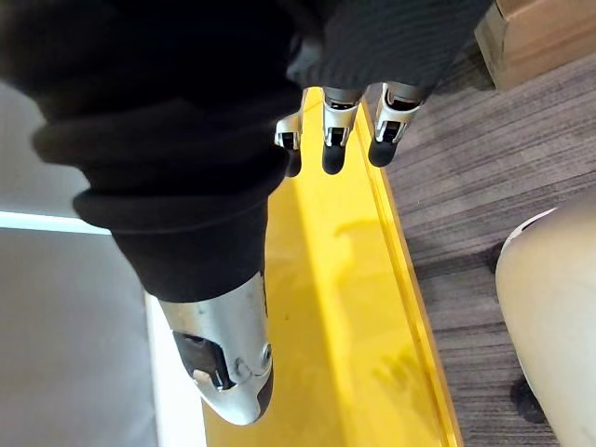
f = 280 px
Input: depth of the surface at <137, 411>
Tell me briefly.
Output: About 740 mm.
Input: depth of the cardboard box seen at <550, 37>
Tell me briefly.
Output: About 401 mm.
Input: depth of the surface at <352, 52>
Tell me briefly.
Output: About 57 mm.
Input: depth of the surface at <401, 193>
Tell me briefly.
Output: About 615 mm.
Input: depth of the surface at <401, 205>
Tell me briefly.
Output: About 613 mm.
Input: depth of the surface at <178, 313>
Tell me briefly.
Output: About 68 mm.
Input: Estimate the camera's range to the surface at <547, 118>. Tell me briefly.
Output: Around 496 mm.
